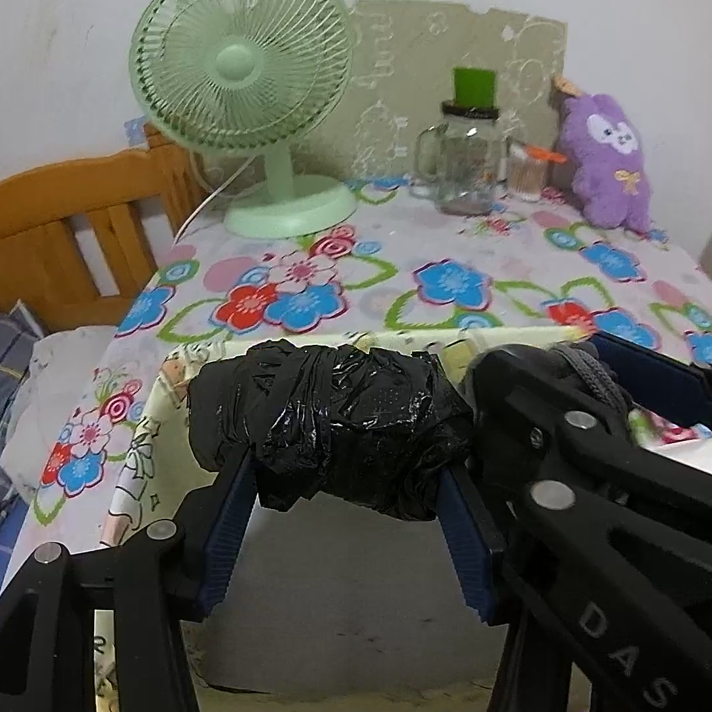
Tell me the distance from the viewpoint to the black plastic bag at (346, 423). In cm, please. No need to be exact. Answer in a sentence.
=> The estimated depth of the black plastic bag at (346, 423) from the camera is 11cm.
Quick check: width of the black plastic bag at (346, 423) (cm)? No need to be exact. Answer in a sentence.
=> The estimated width of the black plastic bag at (346, 423) is 4cm.
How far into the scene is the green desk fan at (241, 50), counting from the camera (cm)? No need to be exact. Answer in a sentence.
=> From where the picture was taken, the green desk fan at (241, 50) is about 27cm away.
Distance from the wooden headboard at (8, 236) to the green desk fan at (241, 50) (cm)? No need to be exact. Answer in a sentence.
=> The 3D distance between the green desk fan at (241, 50) and the wooden headboard at (8, 236) comes to 67cm.
